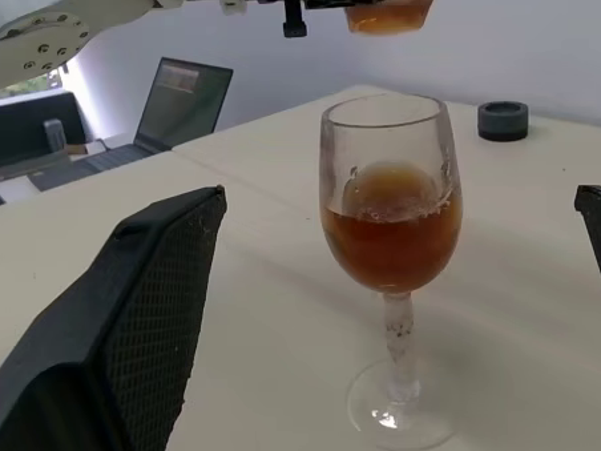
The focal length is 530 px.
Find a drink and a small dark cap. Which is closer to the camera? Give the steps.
Drink: at (387, 15), depth ≈ 28.4 cm
Small dark cap: at (504, 120), depth ≈ 63.6 cm
Compare the depths: 28.4 < 63.6
Closer to the camera: drink
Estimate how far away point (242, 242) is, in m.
0.48
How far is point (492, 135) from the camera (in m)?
0.65
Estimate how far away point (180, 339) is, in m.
0.08
